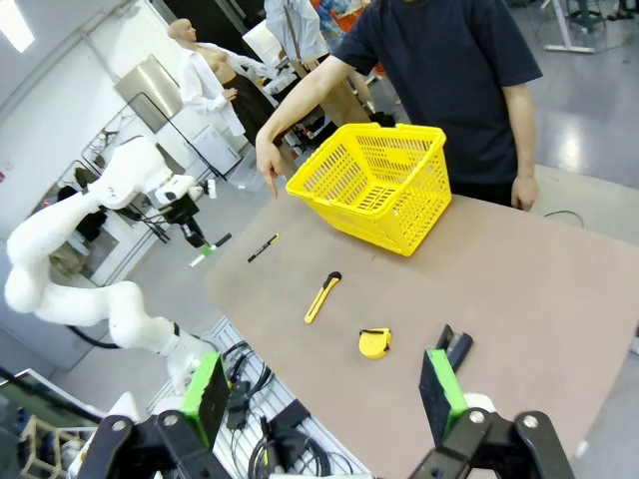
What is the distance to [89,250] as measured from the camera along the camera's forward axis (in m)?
3.887

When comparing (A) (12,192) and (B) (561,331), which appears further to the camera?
(A) (12,192)

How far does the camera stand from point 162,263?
3765mm

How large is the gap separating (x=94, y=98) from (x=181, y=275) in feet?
7.932

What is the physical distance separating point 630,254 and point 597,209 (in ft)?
4.249

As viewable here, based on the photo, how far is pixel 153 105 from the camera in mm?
3855

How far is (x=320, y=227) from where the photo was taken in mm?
1049

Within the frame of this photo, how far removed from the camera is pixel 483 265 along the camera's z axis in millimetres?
670

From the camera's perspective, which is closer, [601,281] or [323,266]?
[601,281]

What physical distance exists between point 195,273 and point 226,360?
222.6cm

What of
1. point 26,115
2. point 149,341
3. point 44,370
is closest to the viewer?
point 149,341

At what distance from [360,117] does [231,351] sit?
5.889 feet

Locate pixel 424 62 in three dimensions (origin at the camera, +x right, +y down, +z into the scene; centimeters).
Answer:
(24.9, -44.0, 75.5)

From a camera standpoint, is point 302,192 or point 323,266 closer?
point 302,192

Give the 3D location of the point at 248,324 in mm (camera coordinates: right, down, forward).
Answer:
(-193, 207, 954)

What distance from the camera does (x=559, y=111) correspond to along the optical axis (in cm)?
198.4

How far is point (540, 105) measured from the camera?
2124 millimetres

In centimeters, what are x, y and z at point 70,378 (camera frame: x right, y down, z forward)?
(-300.7, 157.3, 344.8)

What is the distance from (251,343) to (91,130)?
13.045ft

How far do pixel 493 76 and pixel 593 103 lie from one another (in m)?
1.946

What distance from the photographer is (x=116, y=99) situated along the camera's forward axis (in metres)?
3.580

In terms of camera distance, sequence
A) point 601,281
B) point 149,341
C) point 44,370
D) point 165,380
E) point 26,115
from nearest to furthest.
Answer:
point 601,281 → point 149,341 → point 165,380 → point 26,115 → point 44,370

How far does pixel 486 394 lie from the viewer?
0.515m
